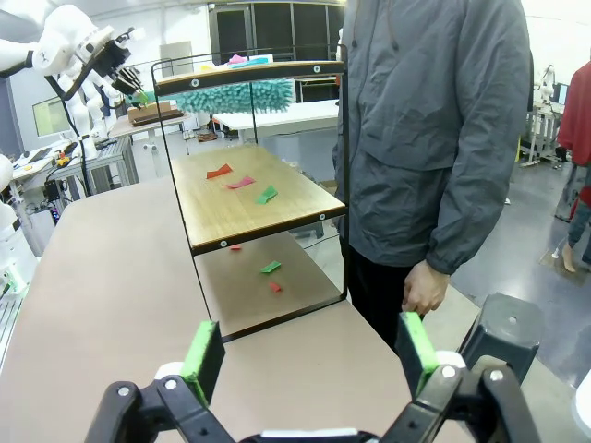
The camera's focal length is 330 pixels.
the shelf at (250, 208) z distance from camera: 44 centimeters
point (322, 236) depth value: 241 centimeters
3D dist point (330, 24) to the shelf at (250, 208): 752 centimeters
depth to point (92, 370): 39 centimeters
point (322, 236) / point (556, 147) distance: 356 centimeters
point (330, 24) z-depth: 641 centimeters
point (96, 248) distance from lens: 69 centimeters
